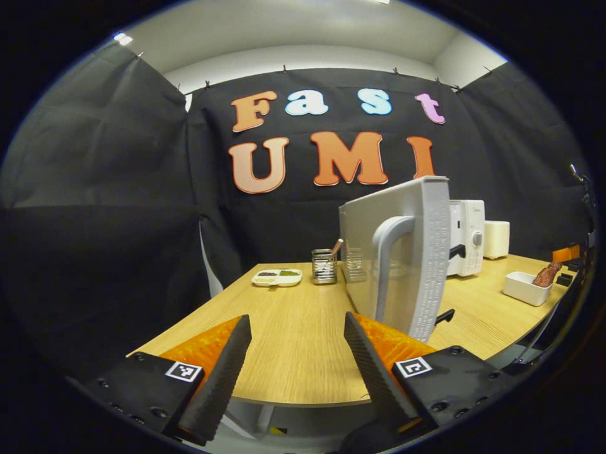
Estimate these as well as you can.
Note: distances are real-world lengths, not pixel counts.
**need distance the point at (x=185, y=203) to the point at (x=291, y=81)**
104.0 cm.

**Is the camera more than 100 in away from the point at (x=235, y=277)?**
No.

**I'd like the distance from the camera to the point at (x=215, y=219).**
102.7 cm.

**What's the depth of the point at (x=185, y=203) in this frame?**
87.4 cm.

